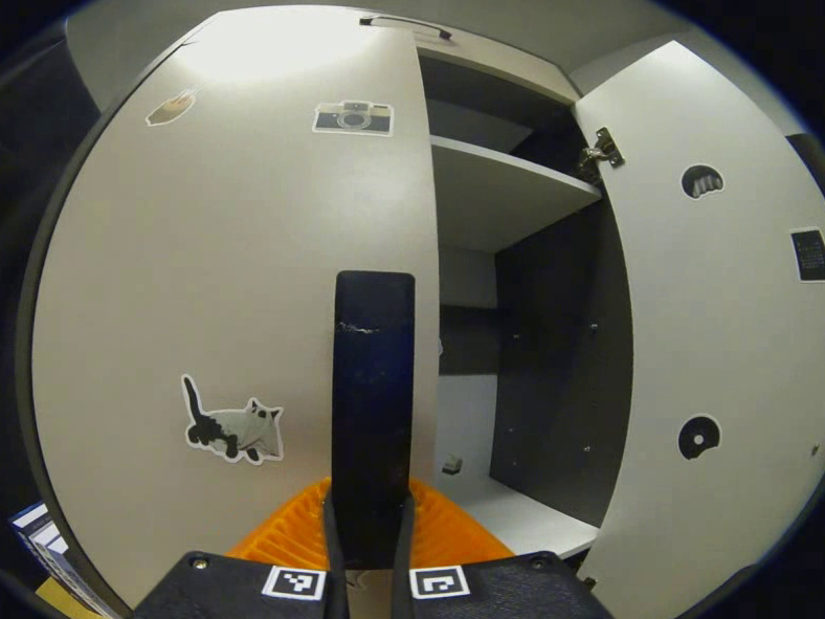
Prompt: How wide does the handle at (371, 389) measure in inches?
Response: 1.3 in.

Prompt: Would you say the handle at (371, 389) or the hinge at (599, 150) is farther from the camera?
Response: The hinge.

